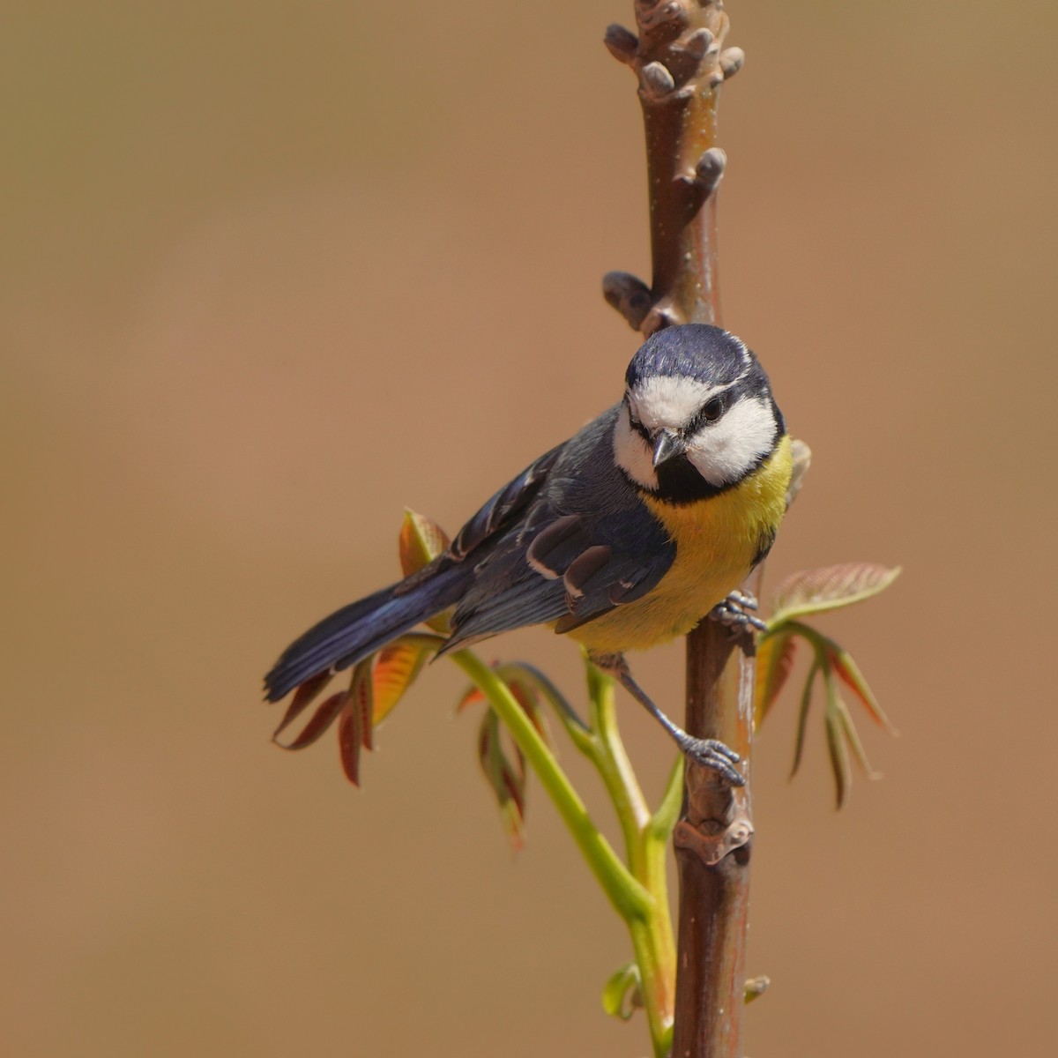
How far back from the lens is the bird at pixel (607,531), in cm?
35.3

